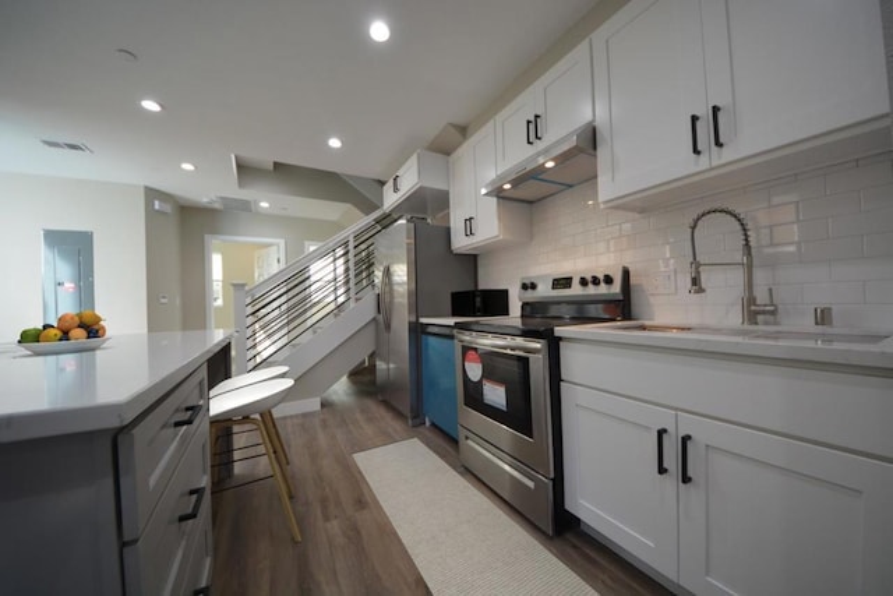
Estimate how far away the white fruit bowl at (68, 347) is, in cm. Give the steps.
Edges: (20, 347), (106, 341)
Actual size: about 29.5 cm
Apparent size = sqrt((106 - 20)^2 + (347 - 341)^2) = 86 px
Focal length: about 320 px
Depth = focal length * actual size / apparent size = 320 * 29.5 / 86 = 109.8 cm
